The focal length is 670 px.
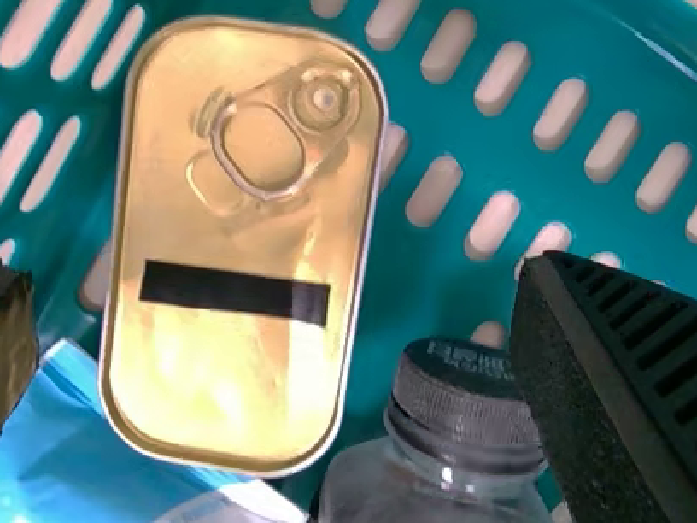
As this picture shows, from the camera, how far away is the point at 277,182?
14.4 centimetres

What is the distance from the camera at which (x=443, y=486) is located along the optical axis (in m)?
0.16

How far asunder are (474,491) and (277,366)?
54 millimetres

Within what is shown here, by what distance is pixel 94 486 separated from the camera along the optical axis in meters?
0.17

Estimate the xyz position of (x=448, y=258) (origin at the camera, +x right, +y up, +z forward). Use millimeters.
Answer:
(29, 1, 199)

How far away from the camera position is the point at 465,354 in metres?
0.17

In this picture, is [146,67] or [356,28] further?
[356,28]

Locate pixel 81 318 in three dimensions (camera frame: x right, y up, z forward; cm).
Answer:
(-7.9, -1.7, 19.5)

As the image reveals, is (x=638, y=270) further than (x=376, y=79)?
Yes

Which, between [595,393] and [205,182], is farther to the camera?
[205,182]

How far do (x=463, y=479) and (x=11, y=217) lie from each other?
0.399 feet

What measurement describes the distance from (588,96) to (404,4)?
2.32 inches

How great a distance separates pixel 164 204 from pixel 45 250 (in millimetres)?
54

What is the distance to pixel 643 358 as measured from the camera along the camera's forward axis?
90mm

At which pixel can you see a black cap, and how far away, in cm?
(463, 405), 15.3 cm

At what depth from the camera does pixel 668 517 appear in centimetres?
6.9

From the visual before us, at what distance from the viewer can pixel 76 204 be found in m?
0.18

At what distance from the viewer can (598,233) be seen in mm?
200
